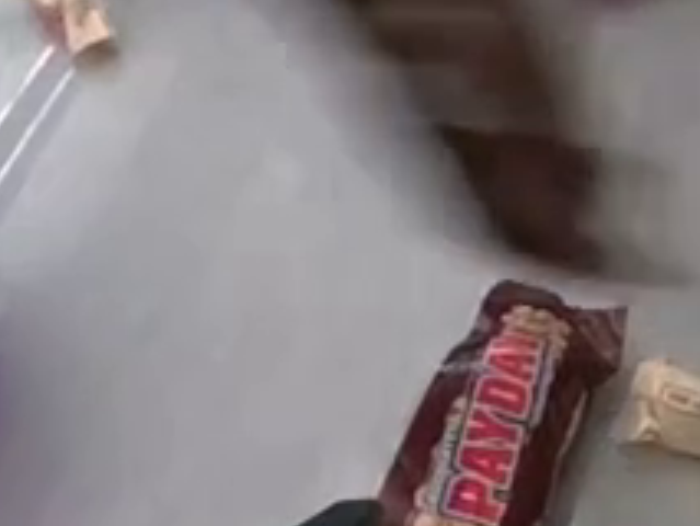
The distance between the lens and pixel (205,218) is 36.1 centimeters.
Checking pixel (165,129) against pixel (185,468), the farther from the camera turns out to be pixel (165,129).
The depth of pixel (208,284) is 33.7 centimeters.
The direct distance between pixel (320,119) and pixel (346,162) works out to 2.9 centimeters.
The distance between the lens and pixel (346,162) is 36.7 centimeters.
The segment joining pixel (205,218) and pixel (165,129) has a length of 5.9 centimeters.
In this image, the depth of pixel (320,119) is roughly 38.9 centimeters.
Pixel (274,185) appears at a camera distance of 36.7 centimeters.
